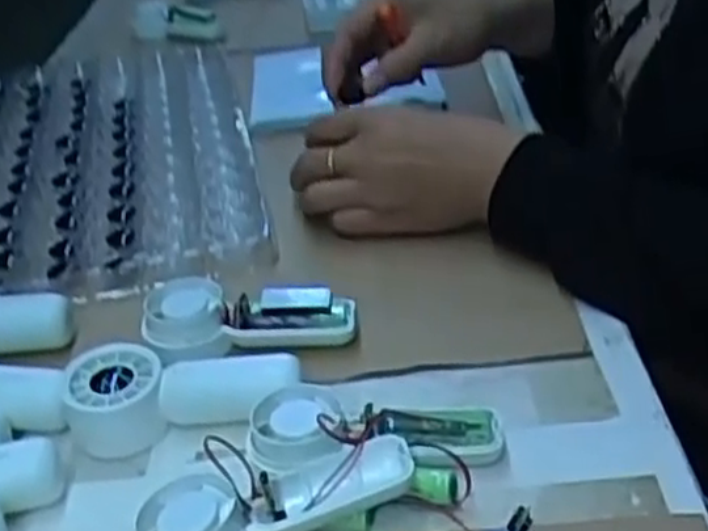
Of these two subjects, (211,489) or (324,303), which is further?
(324,303)

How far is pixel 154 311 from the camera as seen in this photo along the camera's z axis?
501 millimetres

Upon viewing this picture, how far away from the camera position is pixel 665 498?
1.307ft

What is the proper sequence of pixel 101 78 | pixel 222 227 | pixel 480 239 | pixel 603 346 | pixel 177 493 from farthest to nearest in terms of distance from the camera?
pixel 101 78 → pixel 222 227 → pixel 480 239 → pixel 603 346 → pixel 177 493

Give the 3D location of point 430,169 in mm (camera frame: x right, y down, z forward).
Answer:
(45, -56, 560)

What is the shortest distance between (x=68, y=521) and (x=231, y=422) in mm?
83

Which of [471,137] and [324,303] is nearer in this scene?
[324,303]

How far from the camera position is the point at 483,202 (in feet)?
1.83

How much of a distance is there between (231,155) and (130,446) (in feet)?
0.96

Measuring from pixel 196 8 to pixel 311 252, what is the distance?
19.58 inches

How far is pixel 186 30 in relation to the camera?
3.131 feet

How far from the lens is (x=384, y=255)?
0.57 meters

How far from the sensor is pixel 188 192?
0.65 meters

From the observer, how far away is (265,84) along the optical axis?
0.76 meters

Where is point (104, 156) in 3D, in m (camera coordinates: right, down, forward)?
(-0.182, -0.079, 0.709)

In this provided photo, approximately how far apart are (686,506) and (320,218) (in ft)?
0.94

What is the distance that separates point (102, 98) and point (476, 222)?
39.1 cm

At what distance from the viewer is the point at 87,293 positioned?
22.39 inches

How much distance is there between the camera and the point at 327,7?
37.22 inches

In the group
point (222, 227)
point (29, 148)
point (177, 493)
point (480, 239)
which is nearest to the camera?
point (177, 493)

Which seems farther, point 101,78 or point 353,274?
point 101,78

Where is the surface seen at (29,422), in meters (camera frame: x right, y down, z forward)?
(-0.155, 0.075, 0.467)

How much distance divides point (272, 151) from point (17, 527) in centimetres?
33.4
